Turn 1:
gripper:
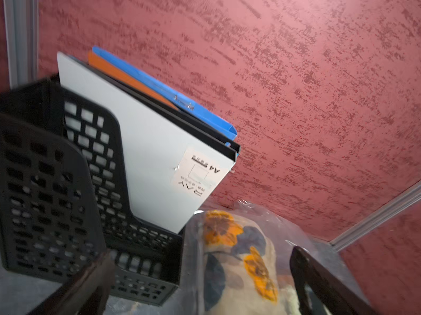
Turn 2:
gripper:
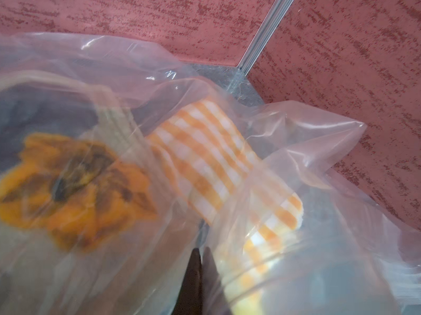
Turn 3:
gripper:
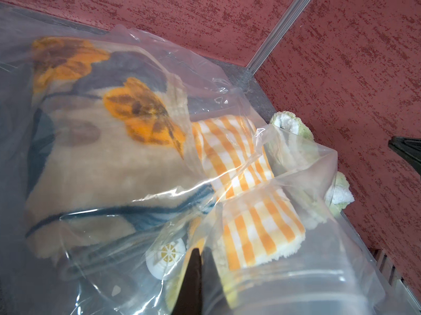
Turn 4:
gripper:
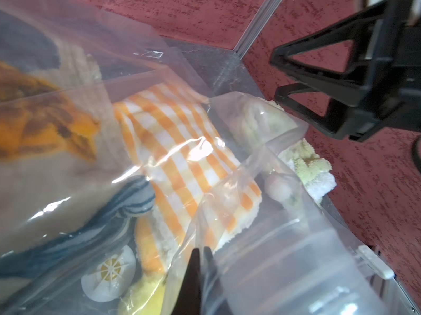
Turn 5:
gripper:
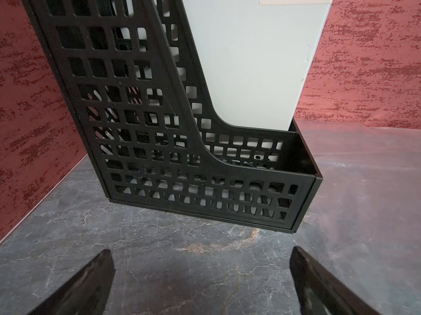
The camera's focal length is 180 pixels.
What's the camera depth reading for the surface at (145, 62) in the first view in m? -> roughly 0.376 m
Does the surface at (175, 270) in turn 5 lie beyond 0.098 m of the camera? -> yes
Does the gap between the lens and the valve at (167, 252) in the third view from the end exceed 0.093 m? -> yes
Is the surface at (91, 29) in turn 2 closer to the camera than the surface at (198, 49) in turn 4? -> yes
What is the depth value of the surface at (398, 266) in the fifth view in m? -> roughly 0.206 m
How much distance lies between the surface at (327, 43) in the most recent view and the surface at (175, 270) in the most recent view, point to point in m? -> roughly 0.467 m
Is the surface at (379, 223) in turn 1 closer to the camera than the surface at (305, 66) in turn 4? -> no
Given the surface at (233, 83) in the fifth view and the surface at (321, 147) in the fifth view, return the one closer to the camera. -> the surface at (233, 83) in the fifth view
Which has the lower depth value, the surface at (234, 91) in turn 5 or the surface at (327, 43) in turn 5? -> the surface at (234, 91) in turn 5
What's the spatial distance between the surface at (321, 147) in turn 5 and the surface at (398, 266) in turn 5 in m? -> roughly 0.214 m
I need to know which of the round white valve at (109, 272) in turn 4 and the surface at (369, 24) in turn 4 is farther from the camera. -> the round white valve at (109, 272) in turn 4
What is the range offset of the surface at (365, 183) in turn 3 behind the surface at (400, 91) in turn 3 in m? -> roughly 0.076 m
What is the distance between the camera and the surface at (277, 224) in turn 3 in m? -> roughly 0.200 m
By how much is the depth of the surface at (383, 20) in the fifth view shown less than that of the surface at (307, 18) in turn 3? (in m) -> 0.270 m
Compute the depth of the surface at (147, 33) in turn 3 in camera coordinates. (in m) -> roughly 0.451 m
